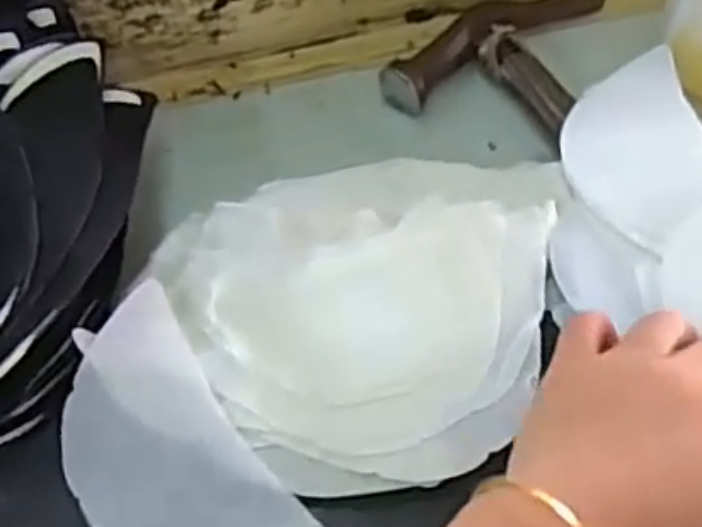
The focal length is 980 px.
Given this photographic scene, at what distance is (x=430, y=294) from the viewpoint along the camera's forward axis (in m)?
0.442

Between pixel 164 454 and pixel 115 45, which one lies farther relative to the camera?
pixel 115 45

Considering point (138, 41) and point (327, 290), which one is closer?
point (327, 290)

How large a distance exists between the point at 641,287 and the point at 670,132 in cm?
9.0

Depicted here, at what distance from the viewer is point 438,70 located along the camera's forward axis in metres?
0.543

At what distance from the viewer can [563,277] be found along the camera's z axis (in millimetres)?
443

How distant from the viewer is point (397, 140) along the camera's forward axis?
542 mm

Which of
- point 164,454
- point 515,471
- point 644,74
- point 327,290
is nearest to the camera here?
point 515,471

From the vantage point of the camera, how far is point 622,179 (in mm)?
466

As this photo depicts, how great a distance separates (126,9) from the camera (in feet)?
1.734

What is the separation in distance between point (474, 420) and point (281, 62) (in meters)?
0.272

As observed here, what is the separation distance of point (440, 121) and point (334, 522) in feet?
0.817

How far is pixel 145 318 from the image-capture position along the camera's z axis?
1.459ft

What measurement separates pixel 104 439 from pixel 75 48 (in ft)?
0.662

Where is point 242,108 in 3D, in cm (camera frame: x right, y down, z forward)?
(-6.2, -8.9, 56.6)

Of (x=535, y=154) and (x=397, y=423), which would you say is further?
(x=535, y=154)

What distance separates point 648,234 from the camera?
45.0 centimetres

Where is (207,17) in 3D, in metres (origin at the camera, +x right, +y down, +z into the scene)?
(-0.080, -0.136, 0.547)

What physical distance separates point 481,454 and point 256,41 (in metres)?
0.290

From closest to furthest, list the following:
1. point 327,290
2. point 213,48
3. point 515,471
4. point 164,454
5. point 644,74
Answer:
point 515,471 → point 164,454 → point 327,290 → point 644,74 → point 213,48

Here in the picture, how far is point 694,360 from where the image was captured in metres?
0.366

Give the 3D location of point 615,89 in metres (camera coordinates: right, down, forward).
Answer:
(0.133, -0.087, 0.502)

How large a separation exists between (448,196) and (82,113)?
183mm
